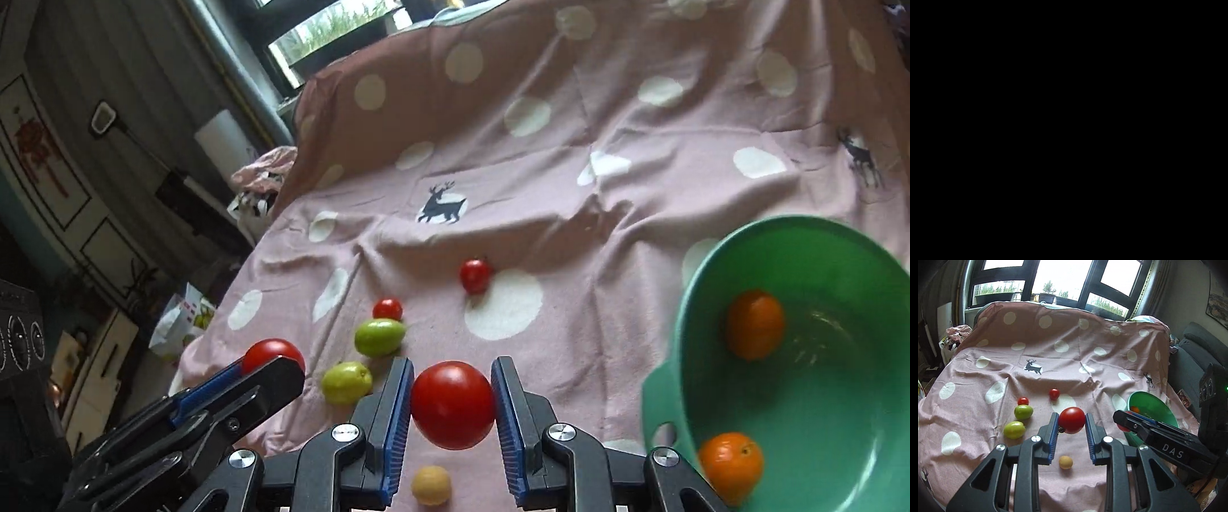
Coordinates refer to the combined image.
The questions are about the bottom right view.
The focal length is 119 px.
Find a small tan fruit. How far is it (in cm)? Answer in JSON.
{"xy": [1065, 462], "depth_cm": 18.1}
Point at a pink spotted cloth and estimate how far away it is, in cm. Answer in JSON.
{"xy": [1034, 368], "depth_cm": 39.0}
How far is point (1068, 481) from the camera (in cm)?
16.4
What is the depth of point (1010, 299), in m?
0.82
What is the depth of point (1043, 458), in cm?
6.5
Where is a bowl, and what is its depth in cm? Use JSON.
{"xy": [1150, 403], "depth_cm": 33.1}
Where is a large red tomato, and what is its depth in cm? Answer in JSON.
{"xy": [1071, 423], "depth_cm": 10.5}
